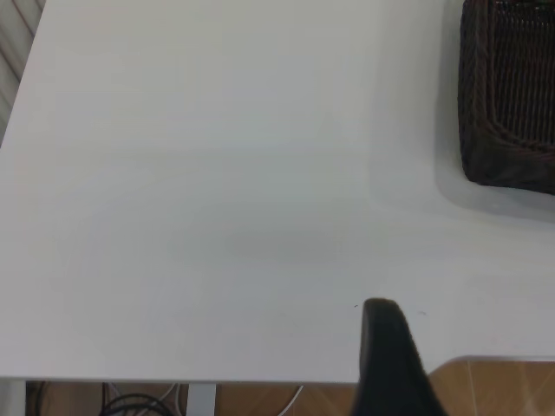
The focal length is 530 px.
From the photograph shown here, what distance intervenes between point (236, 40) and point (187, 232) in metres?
0.247

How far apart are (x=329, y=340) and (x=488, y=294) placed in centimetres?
15.2

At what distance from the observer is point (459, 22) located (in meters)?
0.632

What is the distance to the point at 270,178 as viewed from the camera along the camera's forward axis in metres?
0.539

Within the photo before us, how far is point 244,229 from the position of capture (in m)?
0.515

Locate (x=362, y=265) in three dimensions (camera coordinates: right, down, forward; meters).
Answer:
(0.074, 0.048, 0.499)

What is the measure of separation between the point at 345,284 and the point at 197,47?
32.6 cm

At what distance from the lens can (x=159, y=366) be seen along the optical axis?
457 millimetres

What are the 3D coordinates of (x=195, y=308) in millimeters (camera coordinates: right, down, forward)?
(-79, 85, 480)

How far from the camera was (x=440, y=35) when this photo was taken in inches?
24.56

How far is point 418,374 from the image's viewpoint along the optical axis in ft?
0.306

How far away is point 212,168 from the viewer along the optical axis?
21.42 inches

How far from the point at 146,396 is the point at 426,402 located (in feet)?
3.736

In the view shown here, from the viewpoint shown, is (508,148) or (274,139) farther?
(274,139)

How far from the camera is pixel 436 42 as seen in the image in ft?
2.029

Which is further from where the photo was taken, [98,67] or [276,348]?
[98,67]

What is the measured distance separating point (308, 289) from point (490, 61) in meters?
0.273

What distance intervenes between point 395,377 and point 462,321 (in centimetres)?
41.4

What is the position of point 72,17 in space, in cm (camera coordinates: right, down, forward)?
(-24.9, -23.3, 63.3)

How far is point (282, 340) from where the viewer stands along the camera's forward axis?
0.467 metres
